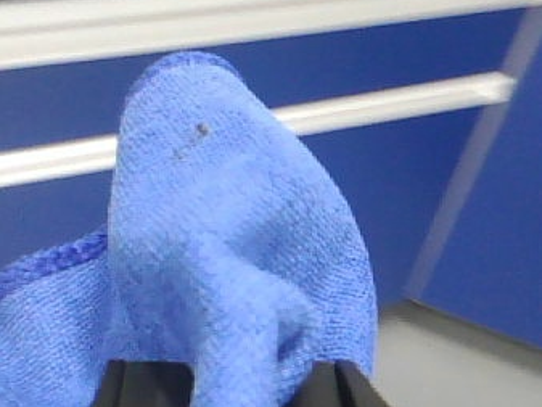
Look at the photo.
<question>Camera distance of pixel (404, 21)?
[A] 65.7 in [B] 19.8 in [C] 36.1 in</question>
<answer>C</answer>
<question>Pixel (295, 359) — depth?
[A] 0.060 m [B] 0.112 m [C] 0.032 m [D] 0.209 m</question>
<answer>B</answer>
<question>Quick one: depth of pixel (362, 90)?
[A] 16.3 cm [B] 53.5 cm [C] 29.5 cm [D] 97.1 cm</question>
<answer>D</answer>
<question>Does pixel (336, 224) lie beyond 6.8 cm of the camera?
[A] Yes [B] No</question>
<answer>A</answer>
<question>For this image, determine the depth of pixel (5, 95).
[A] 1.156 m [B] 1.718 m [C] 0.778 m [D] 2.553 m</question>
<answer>C</answer>
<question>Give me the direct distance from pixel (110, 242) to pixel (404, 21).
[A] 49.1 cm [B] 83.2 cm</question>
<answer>B</answer>
